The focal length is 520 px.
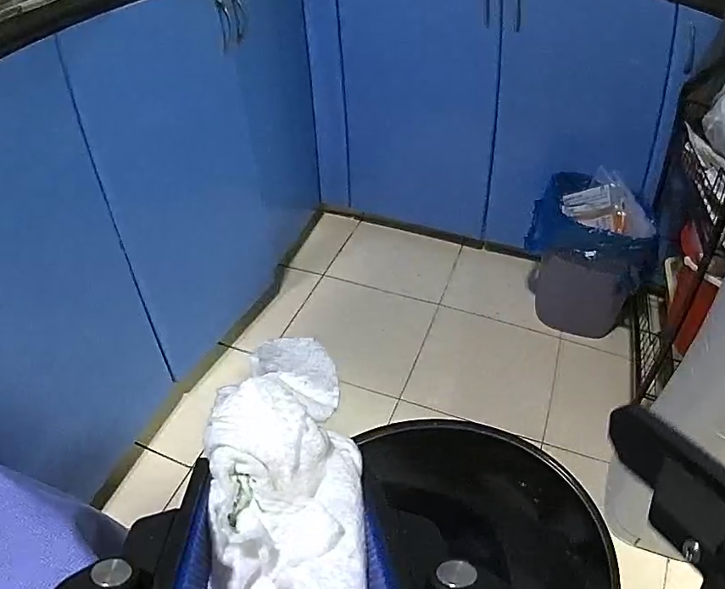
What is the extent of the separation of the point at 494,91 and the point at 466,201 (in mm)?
314

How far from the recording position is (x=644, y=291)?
117.9cm

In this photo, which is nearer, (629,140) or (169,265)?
(169,265)

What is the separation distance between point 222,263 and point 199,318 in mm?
123

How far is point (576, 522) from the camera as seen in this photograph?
11.97 inches

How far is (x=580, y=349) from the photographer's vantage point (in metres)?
1.13

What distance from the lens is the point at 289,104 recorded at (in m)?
1.17

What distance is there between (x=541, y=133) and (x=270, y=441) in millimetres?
1183

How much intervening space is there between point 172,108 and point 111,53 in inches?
6.53

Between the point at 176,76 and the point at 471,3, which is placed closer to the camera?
the point at 176,76

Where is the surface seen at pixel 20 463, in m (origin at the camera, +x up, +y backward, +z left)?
(-0.239, -0.614, 0.493)

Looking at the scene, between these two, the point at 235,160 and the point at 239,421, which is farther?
the point at 235,160

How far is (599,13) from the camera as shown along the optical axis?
895mm

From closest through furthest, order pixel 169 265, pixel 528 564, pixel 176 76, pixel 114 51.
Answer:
1. pixel 528 564
2. pixel 114 51
3. pixel 176 76
4. pixel 169 265

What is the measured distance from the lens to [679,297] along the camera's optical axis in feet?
2.67

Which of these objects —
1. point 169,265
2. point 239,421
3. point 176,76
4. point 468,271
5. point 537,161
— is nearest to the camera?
point 239,421

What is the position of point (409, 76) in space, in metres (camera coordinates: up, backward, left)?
(0.513, -1.159, -0.124)

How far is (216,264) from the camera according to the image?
102.0 cm

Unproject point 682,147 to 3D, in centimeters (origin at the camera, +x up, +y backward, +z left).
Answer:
(29.9, -86.1, -63.4)

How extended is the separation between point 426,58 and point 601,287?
63.0cm

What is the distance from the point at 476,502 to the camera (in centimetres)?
37.0

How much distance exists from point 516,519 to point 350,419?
0.66m

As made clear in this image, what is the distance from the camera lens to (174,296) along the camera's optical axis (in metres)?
0.92
